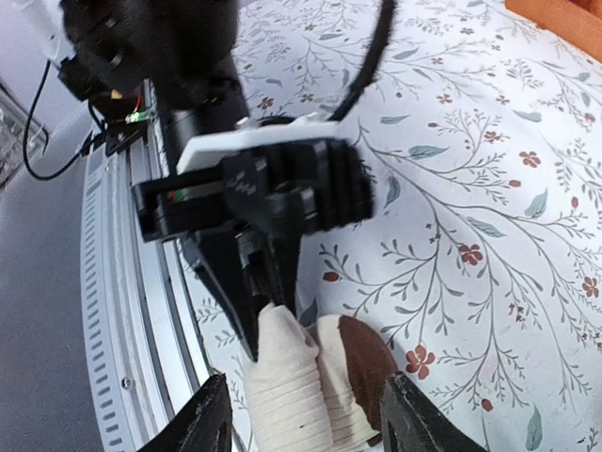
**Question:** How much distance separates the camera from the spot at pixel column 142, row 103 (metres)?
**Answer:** It's 0.414 m away.

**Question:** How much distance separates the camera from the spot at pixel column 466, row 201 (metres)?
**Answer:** It's 0.200 m away.

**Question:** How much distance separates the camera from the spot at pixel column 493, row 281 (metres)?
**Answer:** It's 0.169 m away.

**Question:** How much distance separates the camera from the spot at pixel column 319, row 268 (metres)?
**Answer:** It's 0.211 m away.

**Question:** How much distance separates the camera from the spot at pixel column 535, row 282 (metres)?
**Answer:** It's 0.159 m away.

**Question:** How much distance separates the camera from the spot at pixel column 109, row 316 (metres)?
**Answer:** It's 0.246 m away.

